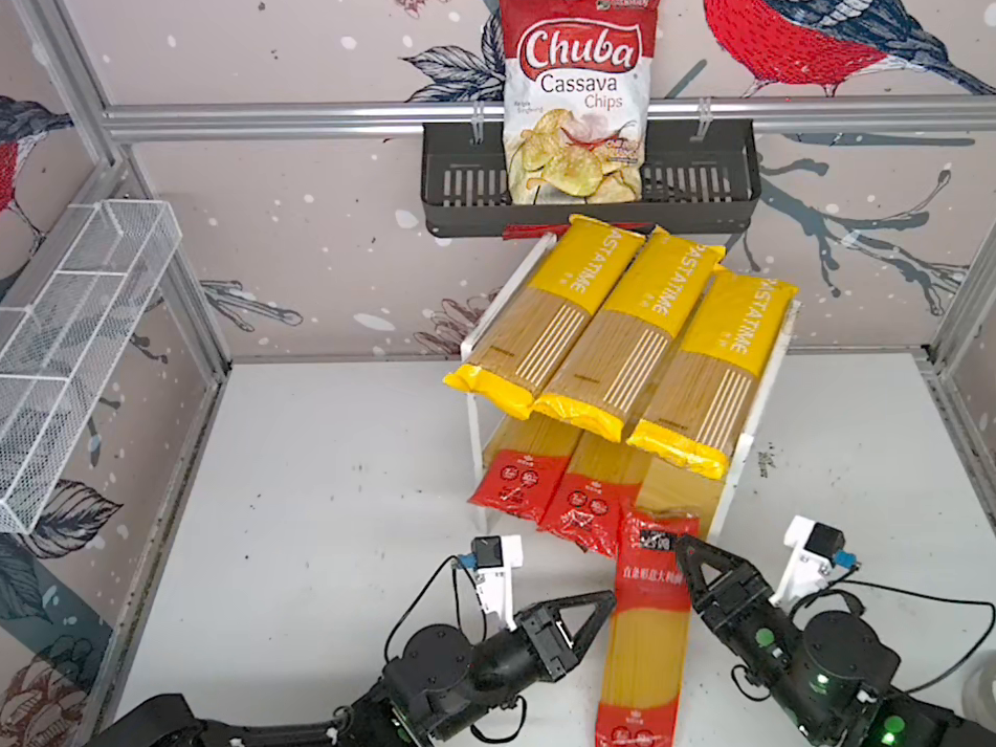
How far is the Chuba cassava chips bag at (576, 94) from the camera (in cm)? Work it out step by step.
Edges: (503, 93), (648, 96)
Real size ≈ 16.7 cm
Size in pixels = √((648 − 503)² + (96 − 93)²) = 145 px
Focal length ≈ 760 px
Distance from the camera = focal length × real size ÷ size in pixels = 760 × 16.7 ÷ 145 = 87.5 cm
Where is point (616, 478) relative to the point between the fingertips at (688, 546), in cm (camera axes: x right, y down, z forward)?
-6.2, -6.0, 10.3
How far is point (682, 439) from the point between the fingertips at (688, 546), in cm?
14.0
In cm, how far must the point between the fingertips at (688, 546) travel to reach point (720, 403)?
15.4
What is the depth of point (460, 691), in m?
0.620
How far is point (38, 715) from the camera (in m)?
0.847
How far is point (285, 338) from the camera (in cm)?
125.1
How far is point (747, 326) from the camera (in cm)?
76.6
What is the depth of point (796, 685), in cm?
60.9
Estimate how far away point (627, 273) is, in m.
0.831
